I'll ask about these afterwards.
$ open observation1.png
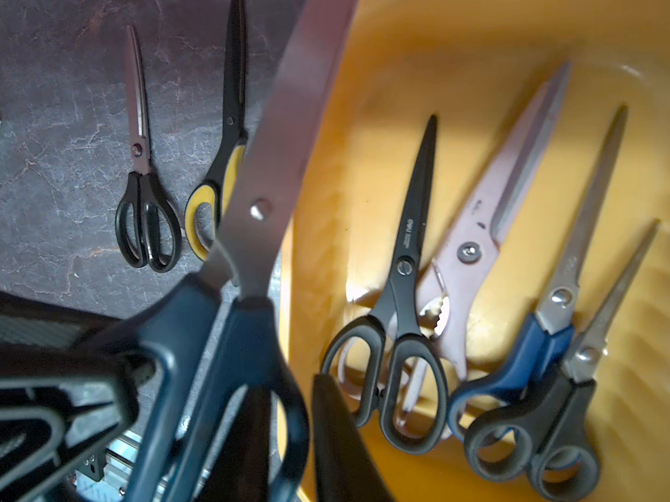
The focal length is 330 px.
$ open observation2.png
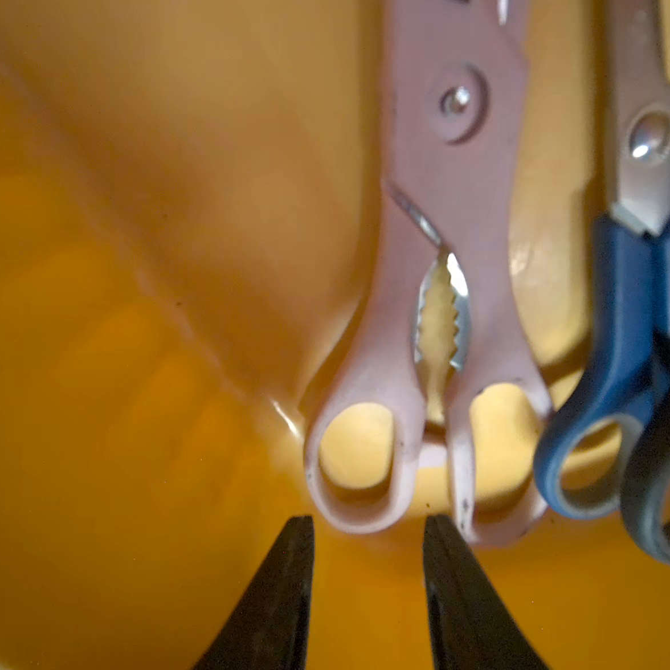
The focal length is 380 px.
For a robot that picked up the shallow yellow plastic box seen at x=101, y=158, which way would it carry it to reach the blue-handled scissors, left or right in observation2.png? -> right
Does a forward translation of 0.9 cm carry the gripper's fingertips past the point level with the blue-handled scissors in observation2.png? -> No
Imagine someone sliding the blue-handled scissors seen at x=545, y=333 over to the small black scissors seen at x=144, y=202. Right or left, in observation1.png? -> left
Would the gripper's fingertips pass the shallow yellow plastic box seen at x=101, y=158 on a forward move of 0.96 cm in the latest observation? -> No
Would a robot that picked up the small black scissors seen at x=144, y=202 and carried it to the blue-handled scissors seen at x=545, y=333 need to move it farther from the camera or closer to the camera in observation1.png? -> closer
